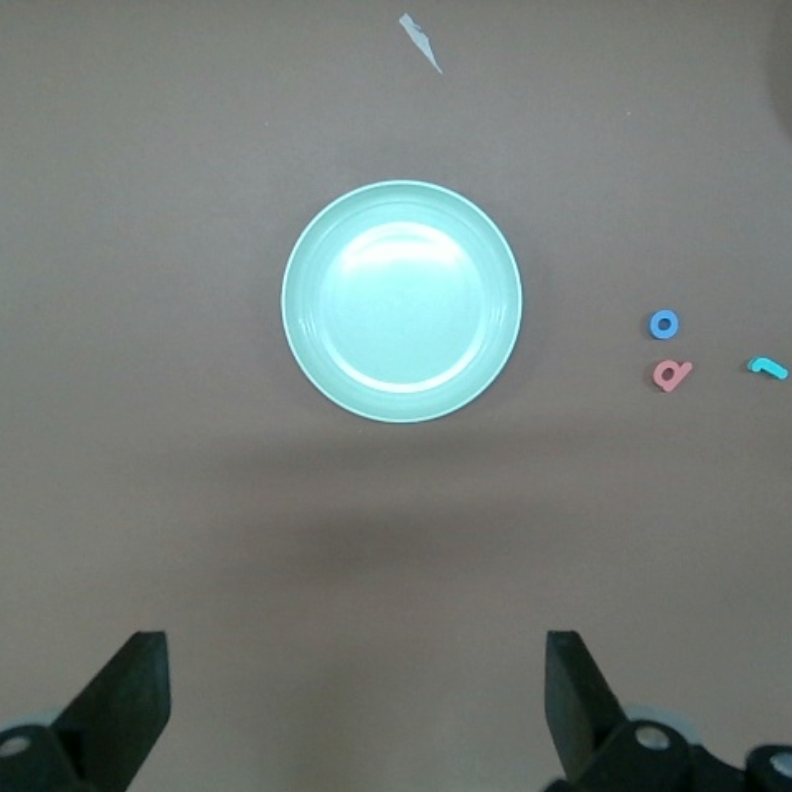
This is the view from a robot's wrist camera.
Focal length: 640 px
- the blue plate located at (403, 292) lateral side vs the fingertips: right
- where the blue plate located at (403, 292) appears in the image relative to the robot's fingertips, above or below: above
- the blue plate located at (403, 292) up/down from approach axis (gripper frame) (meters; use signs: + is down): -0.122
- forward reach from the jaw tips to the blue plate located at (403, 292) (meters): 0.393
